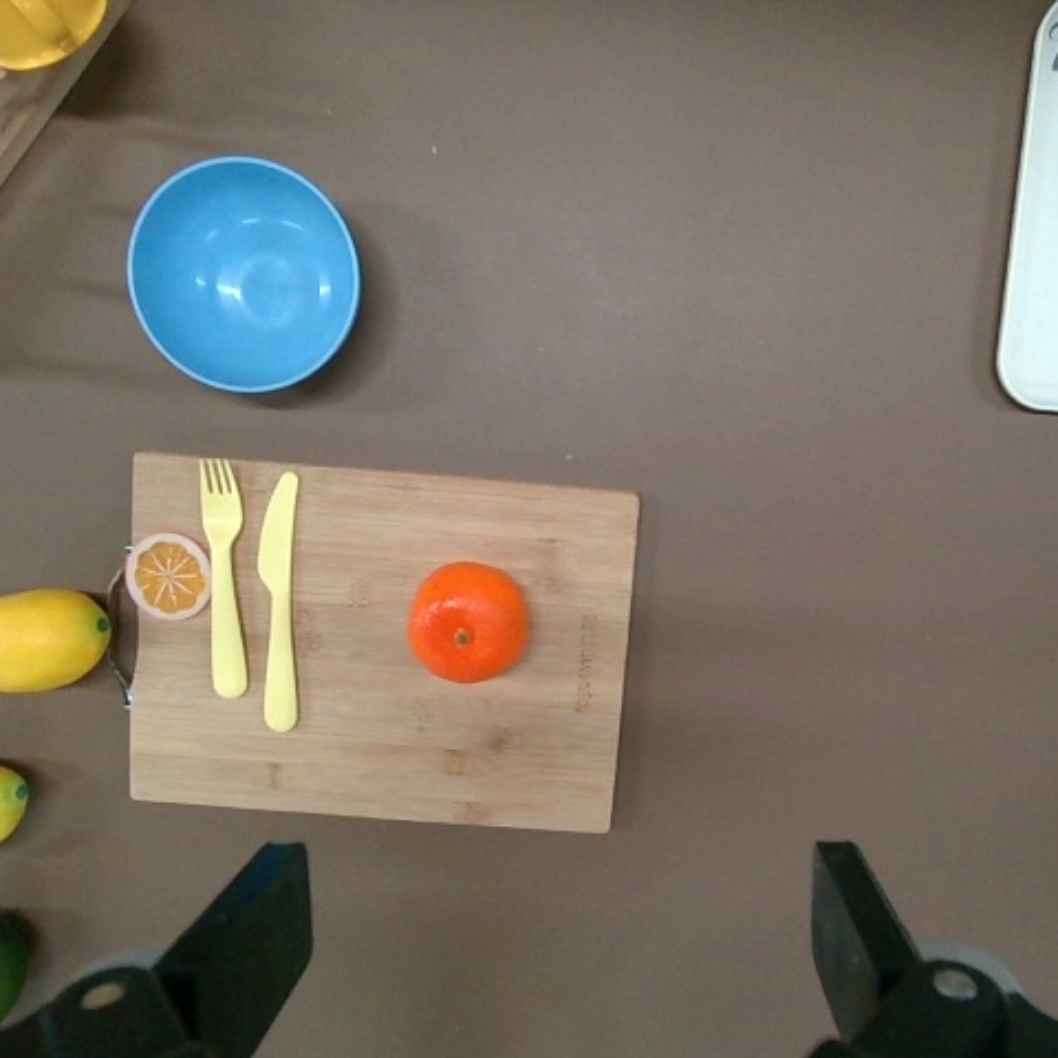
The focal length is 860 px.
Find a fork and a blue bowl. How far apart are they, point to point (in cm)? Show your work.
Fork: pixel (221, 505), depth ≈ 55.2 cm
Blue bowl: pixel (241, 265), depth ≈ 54.1 cm
Gap in the image plane ≈ 15.4 cm
Depth gap = 55.2 - 54.1 = 1.1 cm
Total distance = √(gap in the image plane² + depth gap²) = √(15.4² + 1.1²) = 15.4 cm
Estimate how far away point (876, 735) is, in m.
0.601
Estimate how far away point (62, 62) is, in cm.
50.8
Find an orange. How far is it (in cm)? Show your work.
Position in the image: (466, 629)
Edges: (408, 622), (527, 622)
Apparent span = 527 - 408 = 119 px
Real span ≈ 7.2 cm
Depth = focal length · real span / apparent span = 860 · 7.2 / 119 = 52.0 cm
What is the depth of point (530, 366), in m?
0.564
